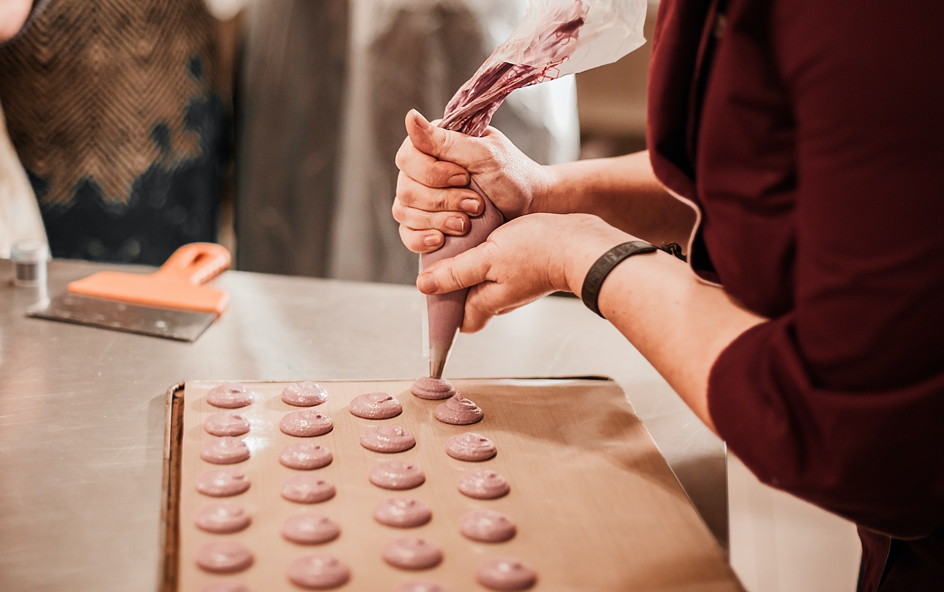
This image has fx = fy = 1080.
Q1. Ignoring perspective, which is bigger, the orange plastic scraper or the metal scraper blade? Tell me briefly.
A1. The orange plastic scraper is larger.

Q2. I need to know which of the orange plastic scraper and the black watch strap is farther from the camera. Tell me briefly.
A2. I think the orange plastic scraper.

